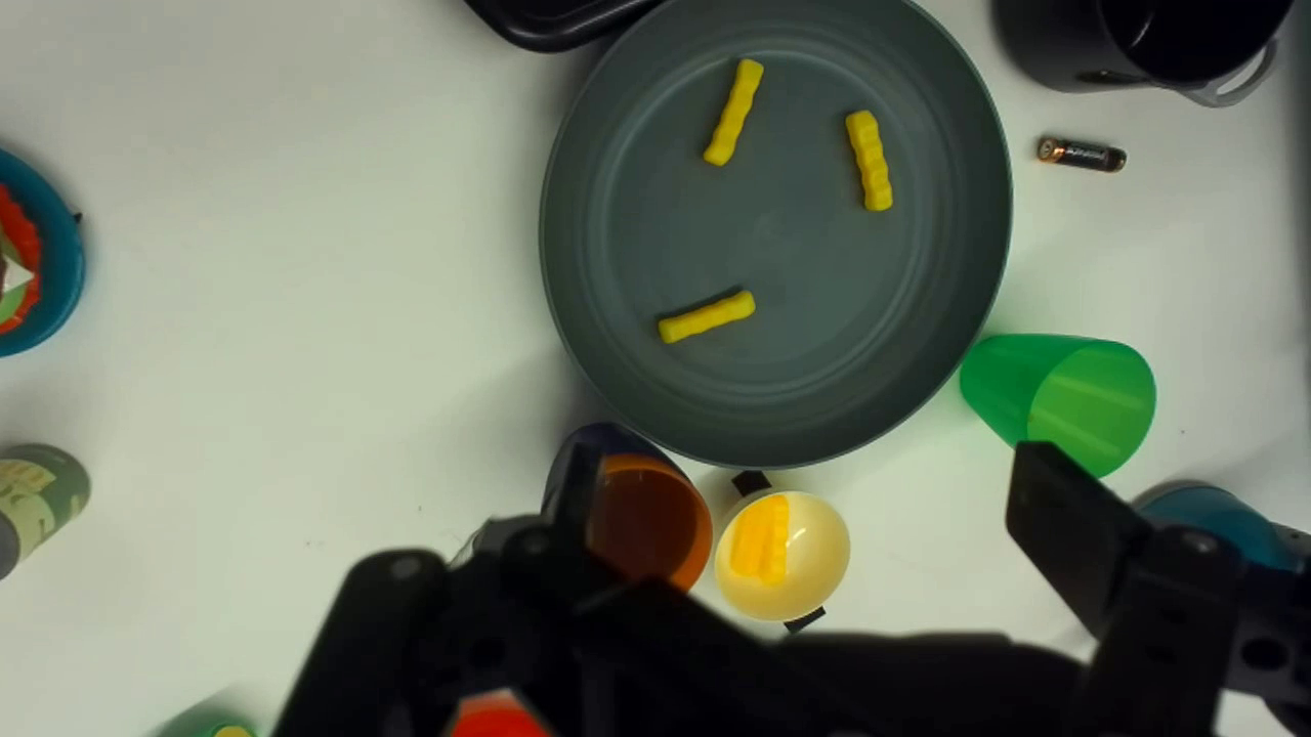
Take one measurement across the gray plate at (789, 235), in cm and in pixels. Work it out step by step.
Real size ≈ 25.1 cm
Edges: (539, 234), (1011, 234)
Size in pixels = 1011 - 539 = 472 px
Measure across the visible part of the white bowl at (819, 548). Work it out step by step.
Real size ≈ 7.9 cm
Edges: (760, 619), (799, 493)
Size in pixels = √((799 - 760)² + (619 - 493)²) = 132 px
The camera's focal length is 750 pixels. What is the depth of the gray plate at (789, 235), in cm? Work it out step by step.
Distance = focal length · real size / size in pixels = 750 · 25.1 / 472 = 39.9 cm
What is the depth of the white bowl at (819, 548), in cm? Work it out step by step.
Distance = focal length · real size / size in pixels = 750 · 7.9 / 132 = 44.9 cm
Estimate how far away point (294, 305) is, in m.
0.373
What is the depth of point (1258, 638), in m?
0.113
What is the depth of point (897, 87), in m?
0.396
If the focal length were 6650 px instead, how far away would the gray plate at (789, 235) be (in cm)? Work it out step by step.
Distance = focal length · real size / size in pixels = 6650 · 25.1 / 472 = 353.6 cm
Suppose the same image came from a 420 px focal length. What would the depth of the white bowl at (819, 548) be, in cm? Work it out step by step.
Distance = focal length · real size / size in pixels = 420 · 7.9 / 132 = 25.1 cm
